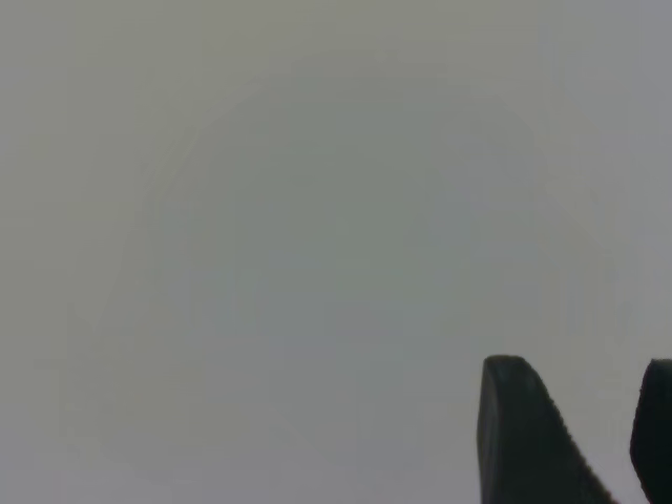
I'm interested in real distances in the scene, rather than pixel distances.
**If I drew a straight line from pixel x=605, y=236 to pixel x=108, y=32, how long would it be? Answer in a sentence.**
Measured point to point, pixel x=605, y=236 and pixel x=108, y=32 are 9.2 in apart.

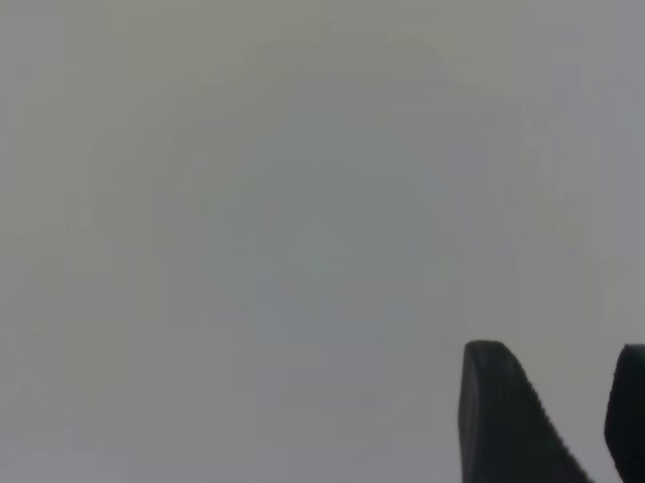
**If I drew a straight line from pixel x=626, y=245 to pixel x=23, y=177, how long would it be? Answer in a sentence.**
Measured point to point, pixel x=626, y=245 and pixel x=23, y=177 are 11.4 in apart.

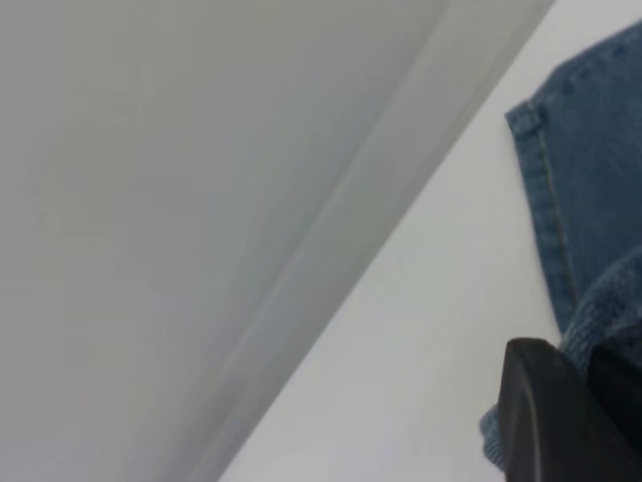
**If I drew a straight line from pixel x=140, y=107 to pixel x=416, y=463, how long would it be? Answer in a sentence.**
Measured point to point, pixel x=140, y=107 and pixel x=416, y=463 are 11.2 in apart.

